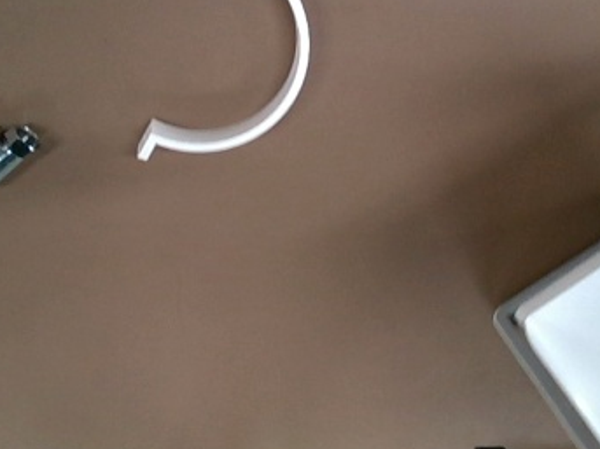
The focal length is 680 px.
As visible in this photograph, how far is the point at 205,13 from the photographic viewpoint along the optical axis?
49.1 centimetres

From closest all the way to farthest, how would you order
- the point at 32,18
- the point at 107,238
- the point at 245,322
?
the point at 32,18 → the point at 107,238 → the point at 245,322

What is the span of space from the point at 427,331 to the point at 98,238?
318 millimetres

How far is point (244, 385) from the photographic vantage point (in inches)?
25.91

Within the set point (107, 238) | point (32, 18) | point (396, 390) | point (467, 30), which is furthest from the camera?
point (396, 390)

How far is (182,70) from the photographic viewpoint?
0.509 meters

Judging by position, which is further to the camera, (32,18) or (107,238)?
(107,238)

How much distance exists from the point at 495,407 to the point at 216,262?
1.145 ft

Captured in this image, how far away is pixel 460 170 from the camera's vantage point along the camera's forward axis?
1.900 feet

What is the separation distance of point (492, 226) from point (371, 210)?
11.5cm

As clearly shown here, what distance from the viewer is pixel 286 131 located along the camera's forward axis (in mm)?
542

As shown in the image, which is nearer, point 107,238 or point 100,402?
point 107,238

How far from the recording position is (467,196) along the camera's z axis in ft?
1.942

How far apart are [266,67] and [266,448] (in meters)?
0.396

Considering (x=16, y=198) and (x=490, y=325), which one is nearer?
(x=16, y=198)

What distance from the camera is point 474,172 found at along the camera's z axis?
58.2cm

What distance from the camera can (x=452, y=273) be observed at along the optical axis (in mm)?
629

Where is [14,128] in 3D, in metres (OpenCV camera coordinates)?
(-0.214, -0.072, 0.512)

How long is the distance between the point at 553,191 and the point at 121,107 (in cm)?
37.7

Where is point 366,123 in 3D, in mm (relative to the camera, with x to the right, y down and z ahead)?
(54, -83, 548)

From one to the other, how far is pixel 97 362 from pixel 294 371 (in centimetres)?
18.3

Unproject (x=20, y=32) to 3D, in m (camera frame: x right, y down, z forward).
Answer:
(-0.198, -0.137, 0.482)

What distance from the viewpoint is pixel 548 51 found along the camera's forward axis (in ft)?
1.764
